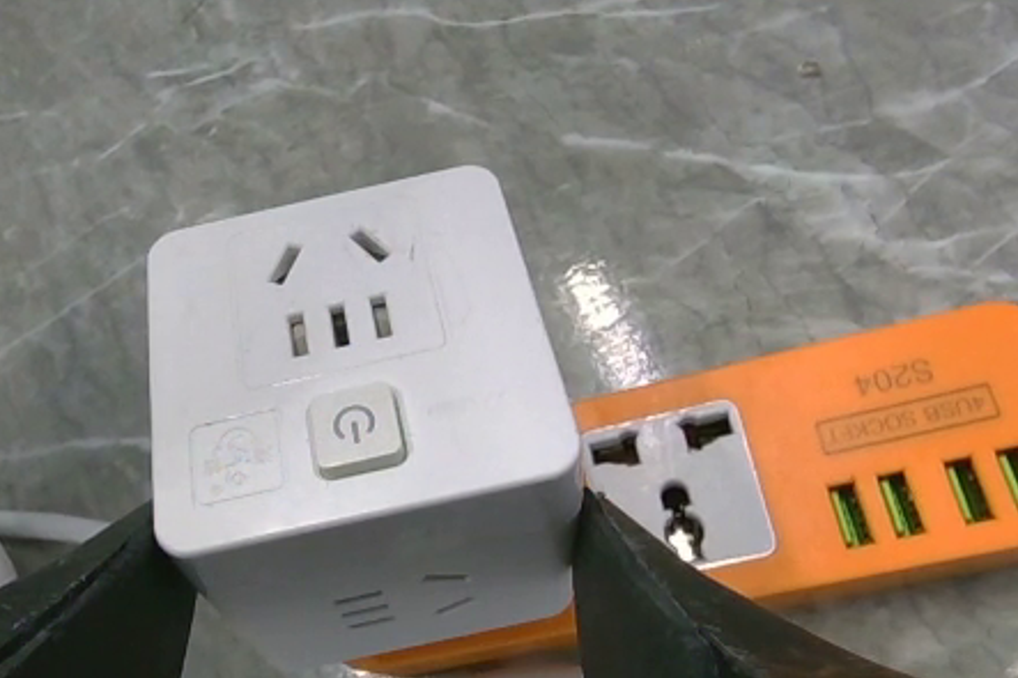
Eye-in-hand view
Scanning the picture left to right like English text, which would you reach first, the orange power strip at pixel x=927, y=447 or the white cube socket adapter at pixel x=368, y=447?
the white cube socket adapter
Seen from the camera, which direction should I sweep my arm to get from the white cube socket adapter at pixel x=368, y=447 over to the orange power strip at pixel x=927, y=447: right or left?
right
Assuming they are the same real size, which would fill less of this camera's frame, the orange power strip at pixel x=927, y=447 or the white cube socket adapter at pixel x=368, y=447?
the orange power strip
